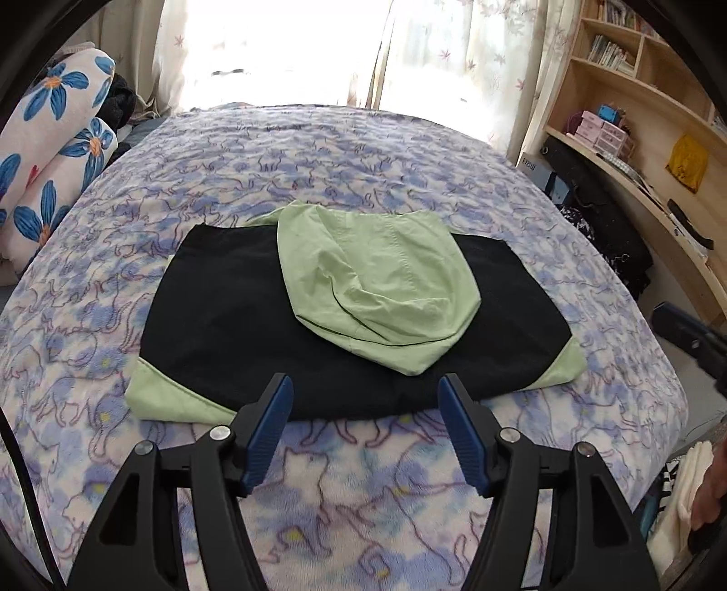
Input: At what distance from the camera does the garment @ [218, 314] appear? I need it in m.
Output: 0.275 m
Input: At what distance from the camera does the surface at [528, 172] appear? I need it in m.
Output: 1.177 m
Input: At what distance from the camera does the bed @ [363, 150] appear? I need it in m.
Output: 0.653 m
